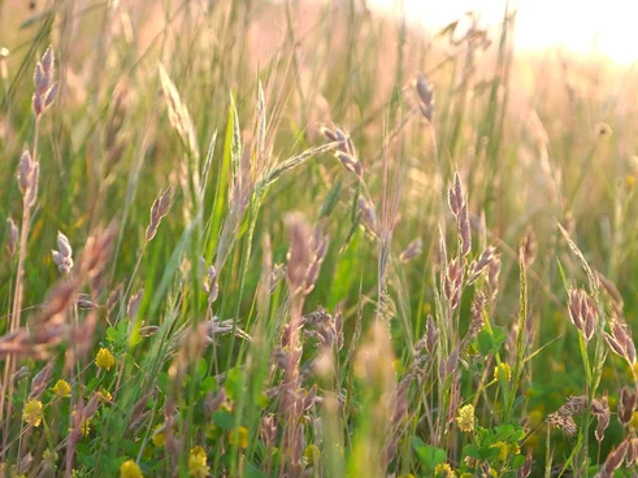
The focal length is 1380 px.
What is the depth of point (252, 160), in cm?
41.9
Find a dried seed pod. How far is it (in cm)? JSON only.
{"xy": [159, 212], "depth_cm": 43.2}
